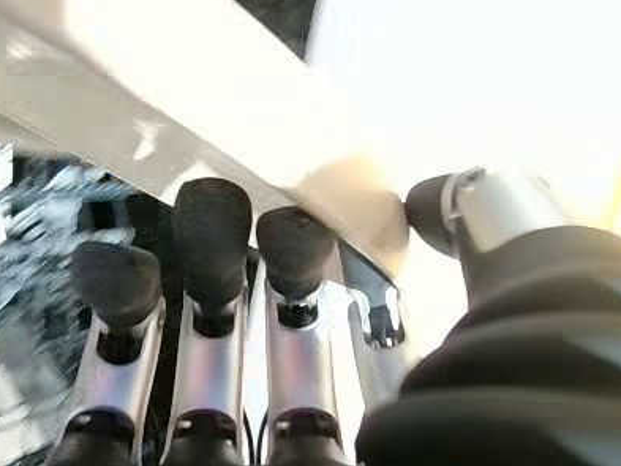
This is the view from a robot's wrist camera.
the plate at pixel 71,27 distance from viewpoint ... 64 mm
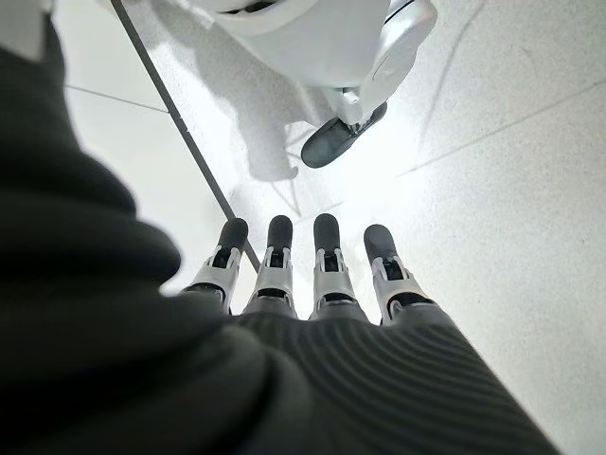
the white floor at pixel 492,209 distance from viewpoint ... 516 mm
